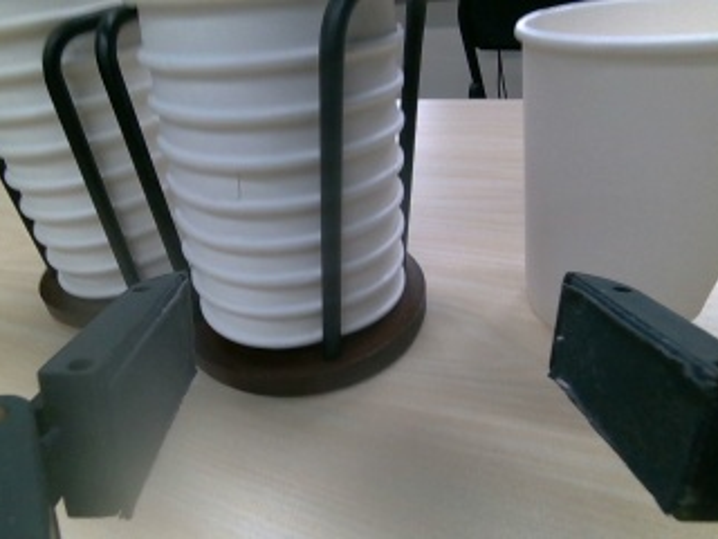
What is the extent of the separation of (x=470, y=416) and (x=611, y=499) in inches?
1.76

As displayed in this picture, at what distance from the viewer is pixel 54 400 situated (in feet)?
0.201

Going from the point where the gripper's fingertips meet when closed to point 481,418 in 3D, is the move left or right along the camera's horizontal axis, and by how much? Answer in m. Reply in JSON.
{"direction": "right", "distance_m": 0.039}

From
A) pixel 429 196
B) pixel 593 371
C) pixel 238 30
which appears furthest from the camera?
pixel 429 196

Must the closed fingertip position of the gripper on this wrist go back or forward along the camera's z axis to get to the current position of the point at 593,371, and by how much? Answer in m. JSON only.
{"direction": "back", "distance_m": 0.025}

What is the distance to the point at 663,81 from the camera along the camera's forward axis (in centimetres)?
13.2

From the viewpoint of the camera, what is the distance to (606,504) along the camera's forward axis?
137mm

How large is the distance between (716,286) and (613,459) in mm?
111

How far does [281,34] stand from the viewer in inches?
4.90

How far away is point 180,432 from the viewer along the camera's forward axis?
0.167 metres

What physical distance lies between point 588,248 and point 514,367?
50 millimetres

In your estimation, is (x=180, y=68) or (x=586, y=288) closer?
(x=586, y=288)

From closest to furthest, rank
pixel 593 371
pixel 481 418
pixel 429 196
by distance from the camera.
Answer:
pixel 593 371 → pixel 481 418 → pixel 429 196

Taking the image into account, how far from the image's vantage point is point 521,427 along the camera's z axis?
16.0cm

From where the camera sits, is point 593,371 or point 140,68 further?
point 140,68

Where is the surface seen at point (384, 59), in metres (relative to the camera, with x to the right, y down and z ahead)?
(0.007, -0.063, 0.146)

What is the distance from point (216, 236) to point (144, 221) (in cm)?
6.9

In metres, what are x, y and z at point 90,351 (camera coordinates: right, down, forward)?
(-0.038, 0.012, 0.067)

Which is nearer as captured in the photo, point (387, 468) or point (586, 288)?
point (586, 288)

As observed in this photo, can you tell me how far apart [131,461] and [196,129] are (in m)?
0.100

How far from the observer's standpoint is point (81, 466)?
6.4 centimetres

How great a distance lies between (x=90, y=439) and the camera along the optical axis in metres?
0.063

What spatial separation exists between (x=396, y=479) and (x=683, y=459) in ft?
0.302

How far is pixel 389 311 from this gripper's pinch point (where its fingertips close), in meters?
0.083

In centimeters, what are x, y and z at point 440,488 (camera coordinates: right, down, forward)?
(2.4, 6.4, 14.4)

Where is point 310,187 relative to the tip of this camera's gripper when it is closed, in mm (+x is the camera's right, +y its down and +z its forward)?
(-16, -31, 34)

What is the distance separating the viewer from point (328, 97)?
0.421 ft
